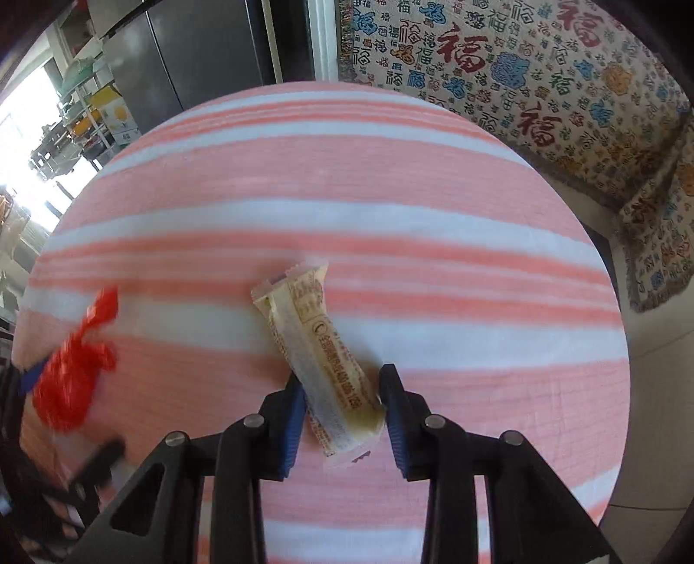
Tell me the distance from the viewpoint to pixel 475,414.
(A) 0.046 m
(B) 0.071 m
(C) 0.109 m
(C) 0.109 m
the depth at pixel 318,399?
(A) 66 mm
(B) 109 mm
(B) 109 mm
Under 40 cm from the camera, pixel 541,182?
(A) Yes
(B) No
(A) Yes
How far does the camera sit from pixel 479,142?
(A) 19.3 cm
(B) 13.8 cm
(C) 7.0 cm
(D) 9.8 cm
(A) 19.3 cm
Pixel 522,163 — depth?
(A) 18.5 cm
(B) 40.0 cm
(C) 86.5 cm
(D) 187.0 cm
(A) 18.5 cm
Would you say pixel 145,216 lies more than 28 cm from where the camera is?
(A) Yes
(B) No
(B) No
